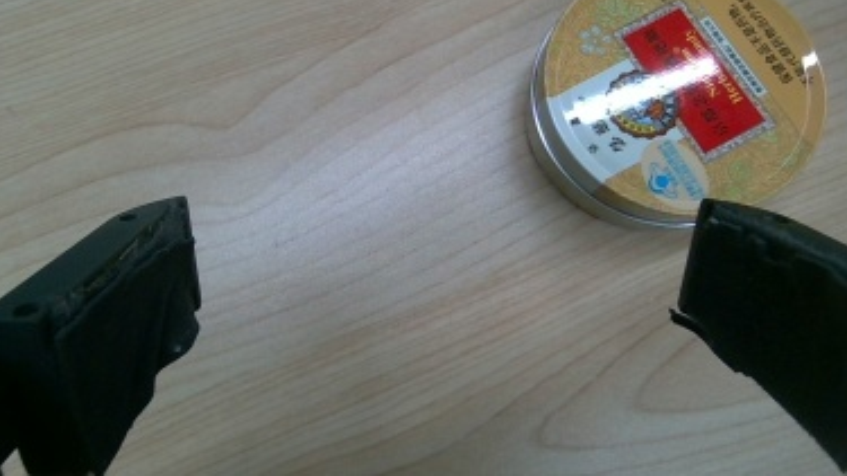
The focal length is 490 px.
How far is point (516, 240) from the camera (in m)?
0.140
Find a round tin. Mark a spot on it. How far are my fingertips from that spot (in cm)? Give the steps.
Where the fingertips would meet: pixel (430, 238), depth ≈ 11.4 cm
Round tin: pixel (678, 98), depth ≈ 12.2 cm
Ahead = object depth − fingertip depth = 12.2 − 11.4 = 0.8 cm
Right of the fingertips ≈ 6.3 cm
Down from the fingertips ≈ -3.4 cm
Straight-line distance = √(ahead² + right² + down²) = √(0.8² + 6.3² + (-3.4)²) = 7.2 cm
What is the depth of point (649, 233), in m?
0.138
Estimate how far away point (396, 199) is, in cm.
14.5
